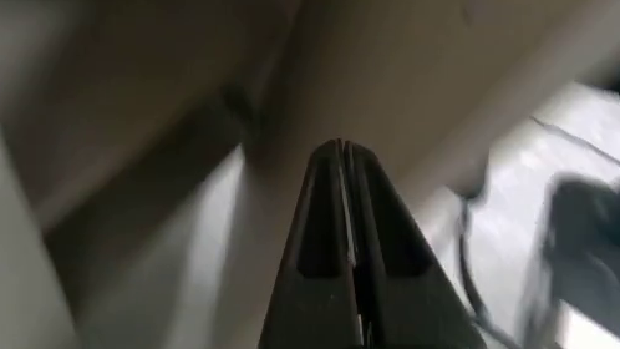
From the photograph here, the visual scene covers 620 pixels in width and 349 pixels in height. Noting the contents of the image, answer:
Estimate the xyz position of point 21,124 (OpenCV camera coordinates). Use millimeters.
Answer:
(-236, -41, 328)

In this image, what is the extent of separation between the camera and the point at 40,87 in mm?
350

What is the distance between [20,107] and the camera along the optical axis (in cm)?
33.4

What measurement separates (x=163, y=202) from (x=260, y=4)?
1.077 ft

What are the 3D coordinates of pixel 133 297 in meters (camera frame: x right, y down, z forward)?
(-0.284, 0.197, 0.649)

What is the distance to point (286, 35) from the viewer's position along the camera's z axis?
0.555 m

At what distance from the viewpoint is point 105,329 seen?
2.025ft

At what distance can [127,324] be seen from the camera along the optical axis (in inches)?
24.60

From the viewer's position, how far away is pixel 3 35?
359mm

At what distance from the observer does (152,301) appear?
658 millimetres

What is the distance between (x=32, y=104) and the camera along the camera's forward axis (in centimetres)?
34.1

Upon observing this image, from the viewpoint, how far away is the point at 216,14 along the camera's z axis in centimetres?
49.0

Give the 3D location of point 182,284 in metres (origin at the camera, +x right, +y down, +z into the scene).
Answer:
(-0.219, 0.188, 0.691)
